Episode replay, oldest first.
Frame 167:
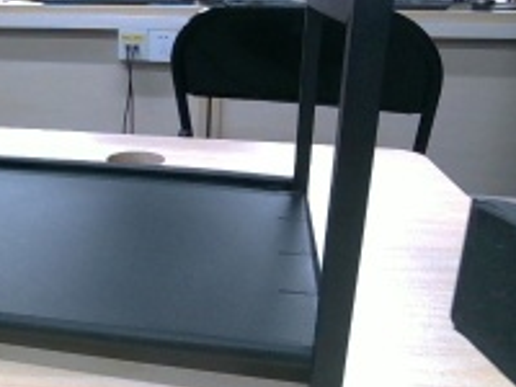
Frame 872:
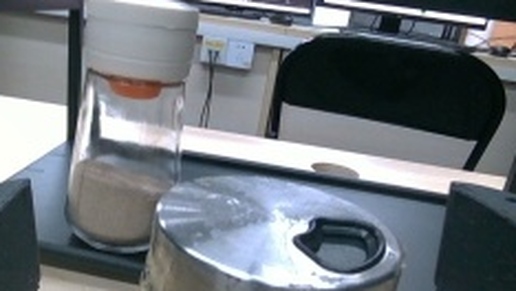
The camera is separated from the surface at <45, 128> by 611mm.
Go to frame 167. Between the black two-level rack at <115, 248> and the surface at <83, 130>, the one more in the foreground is the black two-level rack at <115, 248>.
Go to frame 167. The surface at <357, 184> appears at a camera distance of 207mm.
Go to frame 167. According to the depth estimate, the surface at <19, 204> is 380mm from the camera.
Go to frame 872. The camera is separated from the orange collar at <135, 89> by 301mm.
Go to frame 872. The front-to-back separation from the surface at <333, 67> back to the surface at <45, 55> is 588mm.
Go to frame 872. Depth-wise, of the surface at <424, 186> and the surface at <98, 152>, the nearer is the surface at <98, 152>.
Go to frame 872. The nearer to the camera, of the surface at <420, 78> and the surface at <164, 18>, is the surface at <164, 18>.
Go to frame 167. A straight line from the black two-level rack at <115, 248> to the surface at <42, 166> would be 162mm long.
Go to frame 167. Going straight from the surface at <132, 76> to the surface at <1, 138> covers 1084mm.
